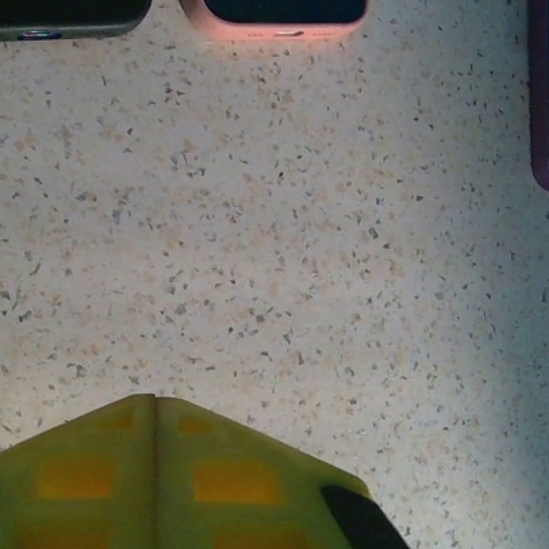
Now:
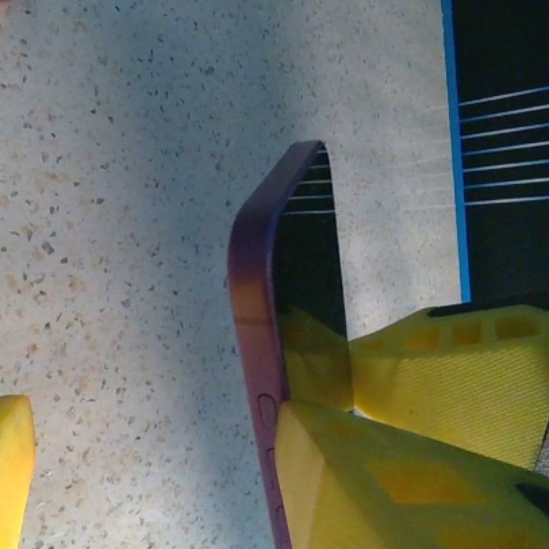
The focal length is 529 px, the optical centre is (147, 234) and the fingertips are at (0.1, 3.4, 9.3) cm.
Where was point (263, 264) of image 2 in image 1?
out of view
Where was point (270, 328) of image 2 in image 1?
out of view
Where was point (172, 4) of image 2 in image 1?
[493, 21]
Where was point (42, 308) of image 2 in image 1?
[366, 284]
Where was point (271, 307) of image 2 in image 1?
out of view
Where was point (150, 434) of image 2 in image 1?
[458, 429]
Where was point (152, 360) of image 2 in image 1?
[462, 356]
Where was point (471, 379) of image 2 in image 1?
out of view
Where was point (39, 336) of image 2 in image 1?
[363, 307]
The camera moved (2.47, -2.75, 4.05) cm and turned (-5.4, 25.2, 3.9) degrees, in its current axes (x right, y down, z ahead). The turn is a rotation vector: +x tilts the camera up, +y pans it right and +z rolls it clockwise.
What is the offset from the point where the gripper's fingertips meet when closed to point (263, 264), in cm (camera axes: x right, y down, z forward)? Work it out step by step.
Match in image 1: out of view, so can't triangulate
Depth ≈ 9.0 cm
Right of the camera = (x - centre x) · depth / focal length = (263 - 147) · 9.0 / 529 = 2.0 cm
Down from the camera = (y - centre y) · depth / focal length = (264 - 234) · 9.0 / 529 = 0.5 cm
Offset = (right, down, depth) - fingertips = (2.0, 0.5, 9.0) - (0.1, 3.4, 9.3) = (1.9, -2.9, -0.3) cm
Between the fingers? no
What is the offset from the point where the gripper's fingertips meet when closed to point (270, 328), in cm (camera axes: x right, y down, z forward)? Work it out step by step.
Match in image 1: out of view, so can't triangulate
Depth ≈ 9.2 cm
Right of the camera = (x - centre x) · depth / focal length = (270 - 147) · 9.2 / 529 = 2.1 cm
Down from the camera = (y - centre y) · depth / focal length = (328 - 234) · 9.2 / 529 = 1.6 cm
Offset = (right, down, depth) - fingertips = (2.1, 1.6, 9.2) - (0.1, 3.4, 9.3) = (2.0, -1.8, -0.1) cm
Between the fingers? maybe
